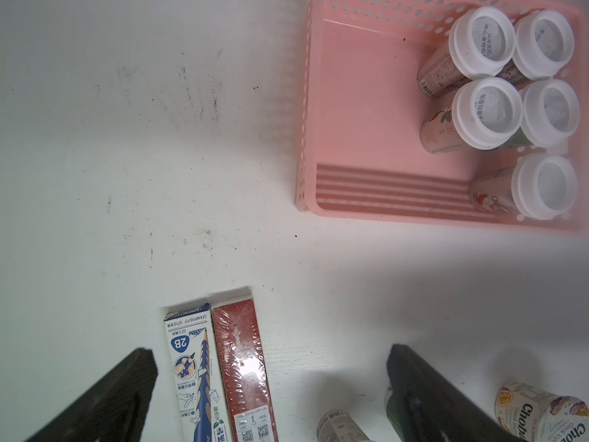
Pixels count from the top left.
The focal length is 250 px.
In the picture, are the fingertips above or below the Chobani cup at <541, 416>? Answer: above
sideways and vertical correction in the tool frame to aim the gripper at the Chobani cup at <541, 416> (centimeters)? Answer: right: 31.8, down: 24.1
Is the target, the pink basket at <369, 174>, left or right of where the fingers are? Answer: right
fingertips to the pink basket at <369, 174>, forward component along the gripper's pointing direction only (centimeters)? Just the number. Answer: 24.9
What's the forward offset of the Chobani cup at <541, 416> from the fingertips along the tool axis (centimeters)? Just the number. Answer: 9.9
